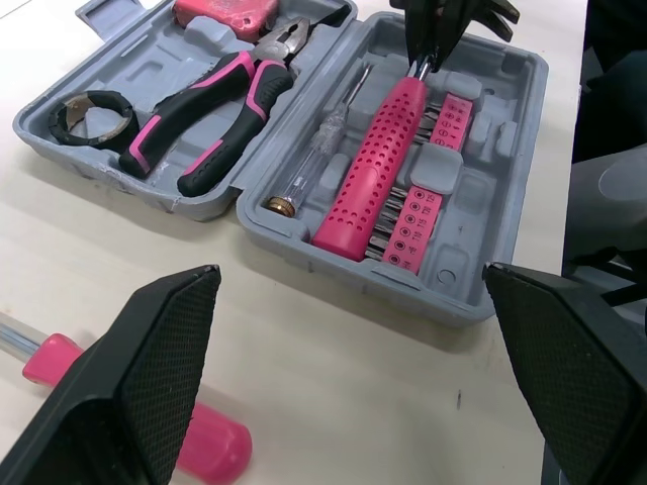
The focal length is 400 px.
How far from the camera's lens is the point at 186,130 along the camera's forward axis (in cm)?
21.3

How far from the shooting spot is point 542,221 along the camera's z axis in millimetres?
191

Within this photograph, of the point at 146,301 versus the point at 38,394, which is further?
the point at 38,394

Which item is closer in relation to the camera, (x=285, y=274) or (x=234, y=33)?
(x=285, y=274)

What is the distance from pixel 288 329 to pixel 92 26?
0.215m

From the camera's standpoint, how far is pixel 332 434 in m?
0.142

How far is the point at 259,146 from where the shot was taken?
0.198 metres

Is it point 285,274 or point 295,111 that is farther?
point 295,111

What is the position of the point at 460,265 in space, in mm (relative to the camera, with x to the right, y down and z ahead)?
(59, 9, 170)

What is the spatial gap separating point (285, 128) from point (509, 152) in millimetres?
115

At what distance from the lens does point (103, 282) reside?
0.171 metres

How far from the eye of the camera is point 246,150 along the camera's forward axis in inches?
7.81

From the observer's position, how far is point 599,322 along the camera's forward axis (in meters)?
0.064

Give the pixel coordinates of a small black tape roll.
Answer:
(91, 113)

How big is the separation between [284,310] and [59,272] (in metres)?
0.101

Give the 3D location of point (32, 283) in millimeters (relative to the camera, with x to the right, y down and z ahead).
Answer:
(-125, 17, 171)

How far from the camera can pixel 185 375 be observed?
0.254ft

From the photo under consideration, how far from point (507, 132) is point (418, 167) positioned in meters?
0.058
